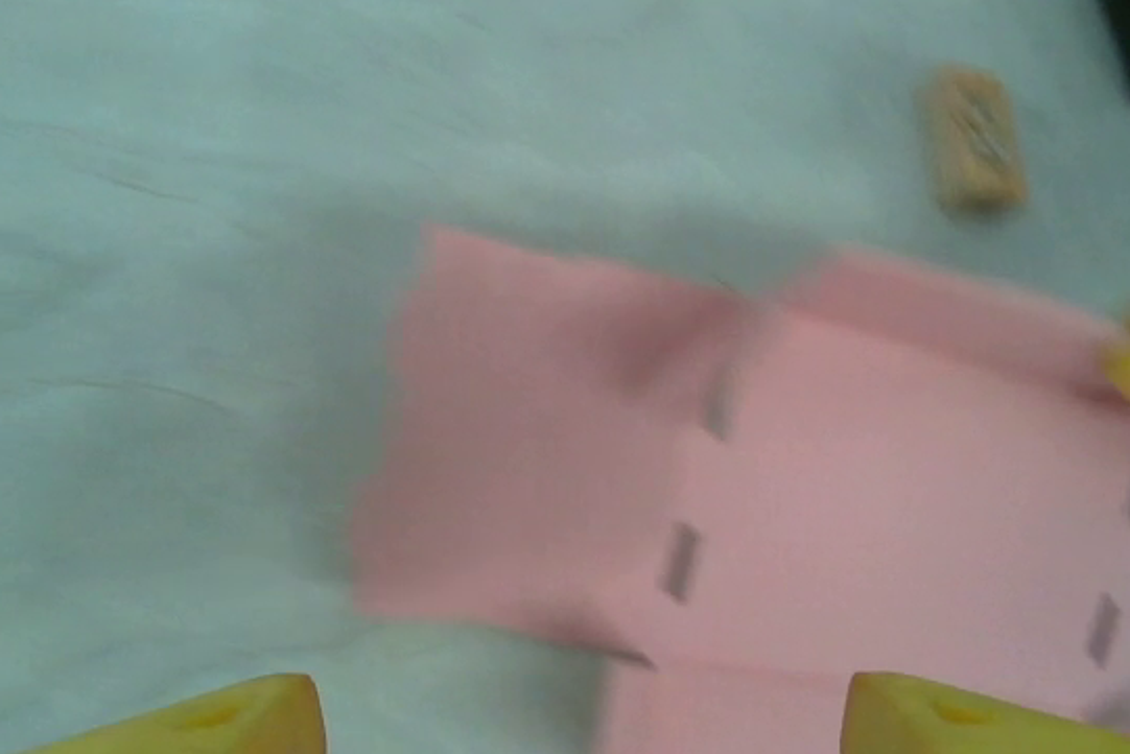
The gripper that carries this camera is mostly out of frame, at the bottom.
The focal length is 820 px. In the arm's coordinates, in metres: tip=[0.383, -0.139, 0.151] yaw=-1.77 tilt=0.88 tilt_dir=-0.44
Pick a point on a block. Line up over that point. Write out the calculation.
Block: at (978, 140)
Going straight down, the gripper lands at: (436, 738)
Error right in the image ~ 0.195 m
Error up in the image ~ 0.217 m
Image right, in the arm's axes = (cos(yaw), sin(yaw)) = (cos(-1.77), sin(-1.77)) = (-0.198, -0.980)
Image up, in the arm's axes = (-sin(yaw), cos(yaw)) = (0.980, -0.198)
Move = error right * image right + error up * image up = 0.195 * (-0.198, -0.980) + 0.217 * (0.980, -0.198) = (0.174, -0.234) m
Goal = tip + move = (0.383, -0.139) + (0.174, -0.234) = (0.557, -0.373) m
Length of the move = sqrt(0.174**2 + (-0.234)**2) = 0.292 m
Already lined up (within 0.02 m)? 0.292 >= 0.02, so no
